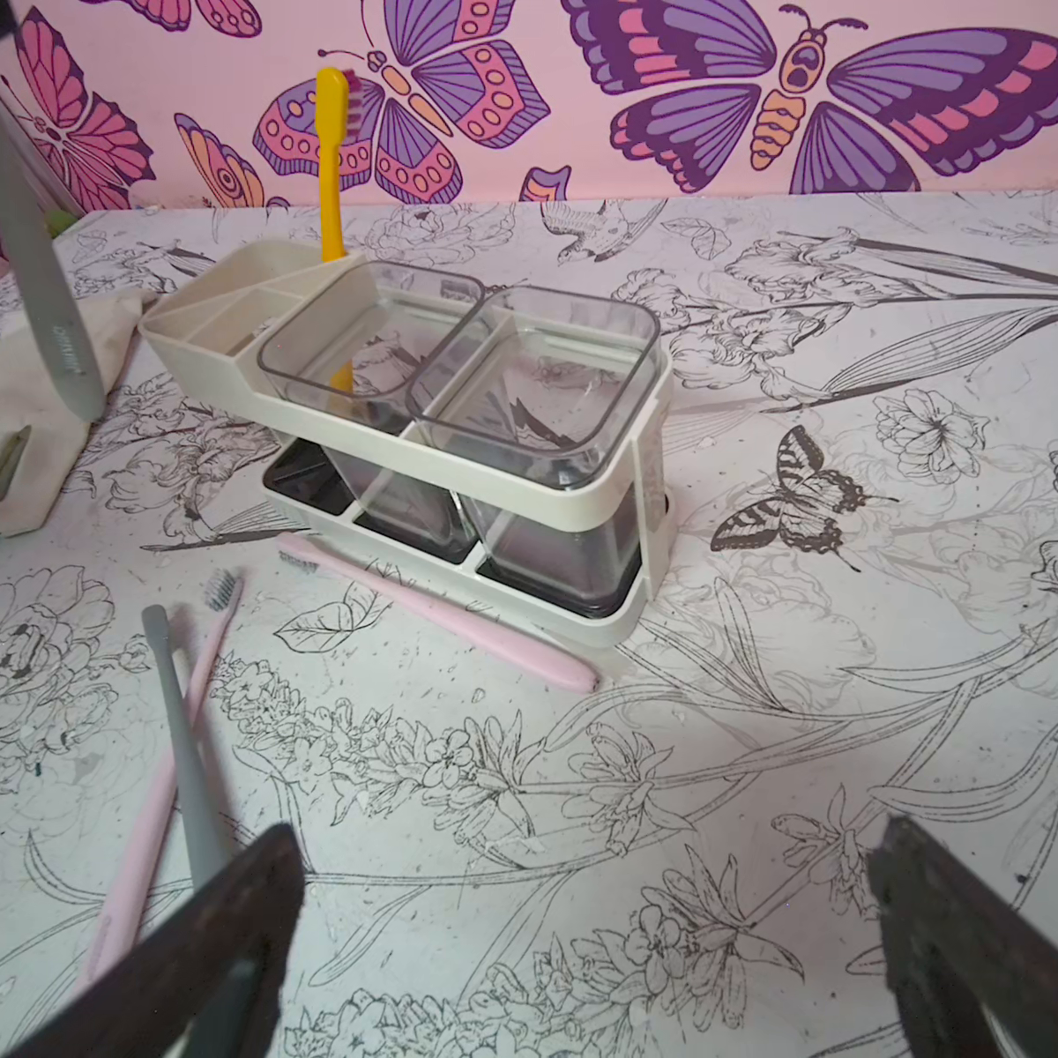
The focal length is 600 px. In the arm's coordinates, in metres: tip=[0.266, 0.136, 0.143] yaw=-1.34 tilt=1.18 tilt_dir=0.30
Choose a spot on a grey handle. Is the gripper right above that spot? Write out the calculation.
Grey handle: at (31, 265)
Going straight down, the gripper lands at: (653, 969)
Gap right in the image ≈ -0.162 m
Gap up in the image ≈ 0.143 m
Image right, in the arm's axes = (cos(yaw), sin(yaw)) = (cos(-1.34), sin(-1.34)) = (0.229, -0.973)
Image up, in the arm's axes = (-sin(yaw), cos(yaw)) = (0.973, 0.229)
Move = gap right × image right + gap up × image up = -0.162 × (0.229, -0.973) + 0.143 × (0.973, 0.229) = (0.102, 0.190) m
Goal = tip + move = (0.266, 0.136) + (0.102, 0.190) = (0.368, 0.326) m
Distance to move = √(0.102² + 0.190²) = 0.216 m
Lined up (within 0.02 m)? 0.216 ≥ 0.02, so no
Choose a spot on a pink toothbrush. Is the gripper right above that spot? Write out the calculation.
Pink toothbrush: at (440, 612)
Going straight down, the gripper lands at: (653, 969)
Gap right in the image ≈ -0.090 m
Gap up in the image ≈ 0.126 m
Image right, in the arm's axes = (cos(yaw), sin(yaw)) = (cos(-1.34), sin(-1.34)) = (0.229, -0.973)
Image up, in the arm's axes = (-sin(yaw), cos(yaw)) = (0.973, 0.229)
Move = gap right × image right + gap up × image up = -0.090 × (0.229, -0.973) + 0.126 × (0.973, 0.229) = (0.102, 0.116) m
Goal = tip + move = (0.266, 0.136) + (0.102, 0.116) = (0.368, 0.252) m
Distance to move = √(0.102² + 0.116²) = 0.154 m
Lined up (within 0.02 m)? 0.154 ≥ 0.02, so no
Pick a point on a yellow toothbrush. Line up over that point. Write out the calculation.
Yellow toothbrush: at (331, 156)
Going straight down, the gripper lands at: (653, 969)
Gap right in the image ≈ -0.104 m
Gap up in the image ≈ 0.240 m
Image right, in the arm's axes = (cos(yaw), sin(yaw)) = (cos(-1.34), sin(-1.34)) = (0.229, -0.973)
Image up, in the arm's axes = (-sin(yaw), cos(yaw)) = (0.973, 0.229)
Move = gap right × image right + gap up × image up = -0.104 × (0.229, -0.973) + 0.240 × (0.973, 0.229) = (0.210, 0.156) m
Goal = tip + move = (0.266, 0.136) + (0.210, 0.156) = (0.476, 0.292) m
Distance to move = √(0.210² + 0.156²) = 0.262 m
Lined up before moving (within 0.02 m)? 0.262 ≥ 0.02, so no
